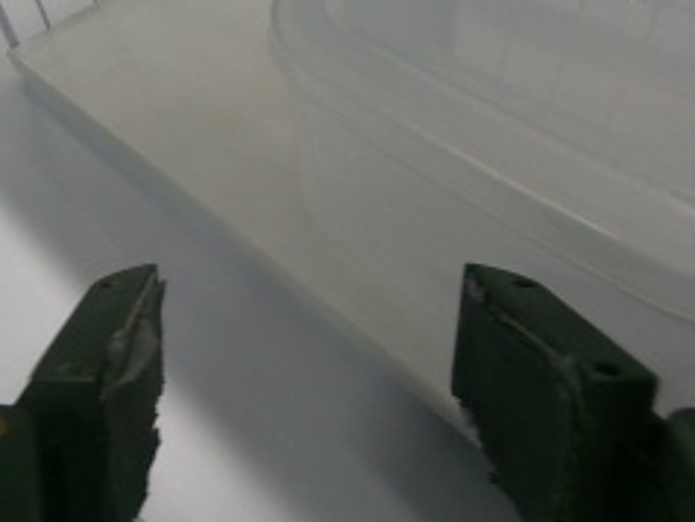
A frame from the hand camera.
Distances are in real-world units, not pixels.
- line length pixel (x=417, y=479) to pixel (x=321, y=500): 24 millimetres
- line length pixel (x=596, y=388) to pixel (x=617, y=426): 6 millimetres
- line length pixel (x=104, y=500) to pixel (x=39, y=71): 207 millimetres
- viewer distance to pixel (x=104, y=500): 70 millimetres
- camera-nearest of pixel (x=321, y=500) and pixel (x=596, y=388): Pixel (x=596, y=388)
